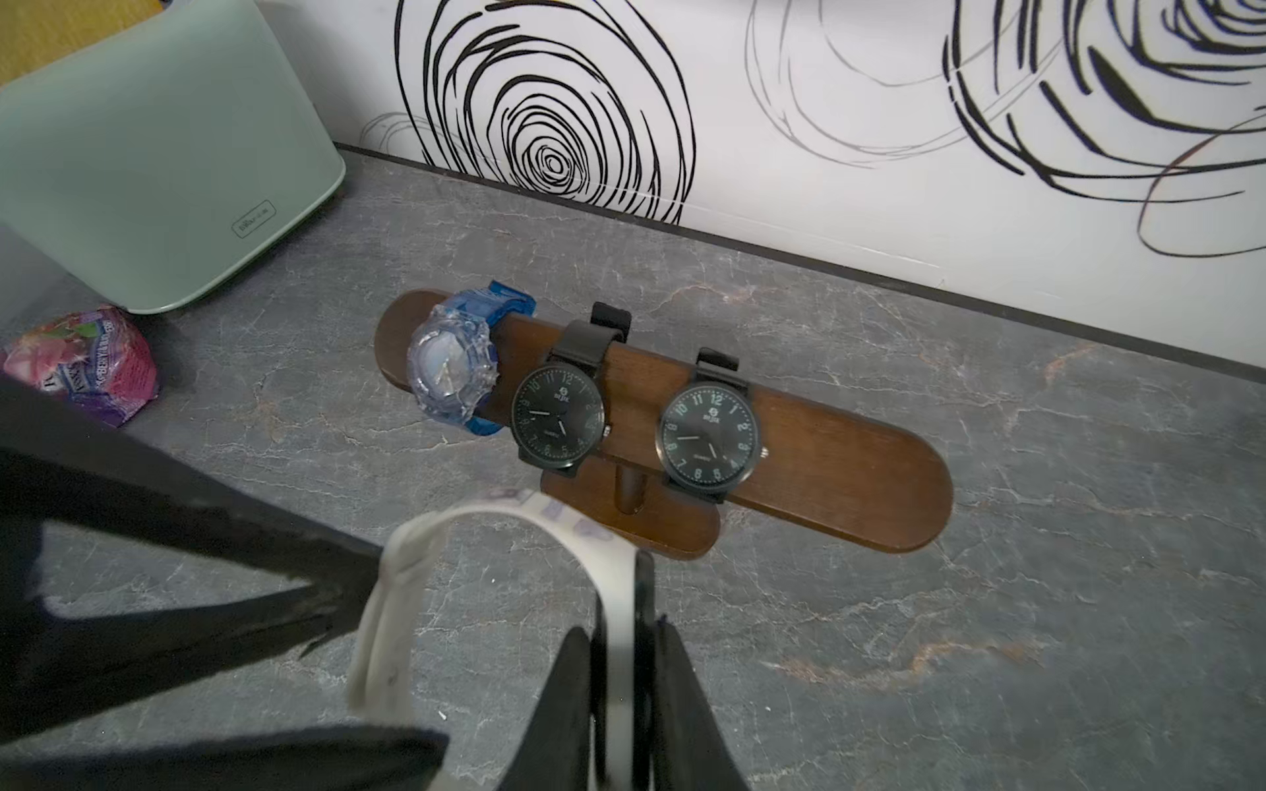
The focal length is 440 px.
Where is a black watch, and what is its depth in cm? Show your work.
Pixel: (560, 426)
Edges: (550, 470), (580, 319)
Span in pixels = sqrt((580 - 550)^2 + (470 - 319)^2) = 154 px
Actual span ≈ 6.1 cm
Depth = focal length * actual span / span in pixels = 440 * 6.1 / 154 = 17.4 cm
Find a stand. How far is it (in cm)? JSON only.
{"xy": [850, 476], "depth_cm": 17.0}
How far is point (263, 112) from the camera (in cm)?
36.7
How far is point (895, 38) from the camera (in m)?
0.316
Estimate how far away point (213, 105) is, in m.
0.337
